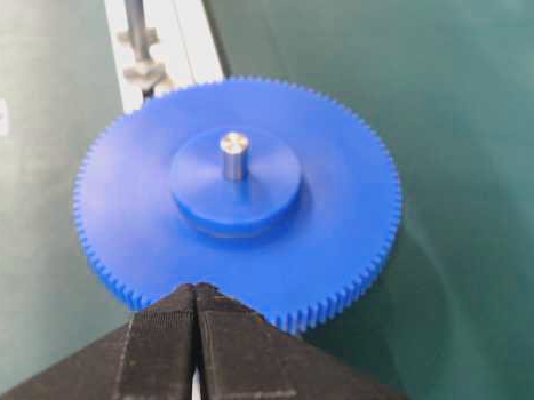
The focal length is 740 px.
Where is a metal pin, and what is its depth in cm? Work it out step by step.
Location: (233, 156)
Edges: (234, 133), (234, 182)
Size in the image = 182 - 133 = 49 px
True size ≈ 2.0 cm
Depth = focal length * true size / size in the image = 740 * 2.0 / 49 = 30.2 cm
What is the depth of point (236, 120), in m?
0.351
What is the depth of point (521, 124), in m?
0.411
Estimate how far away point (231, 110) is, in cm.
35.5
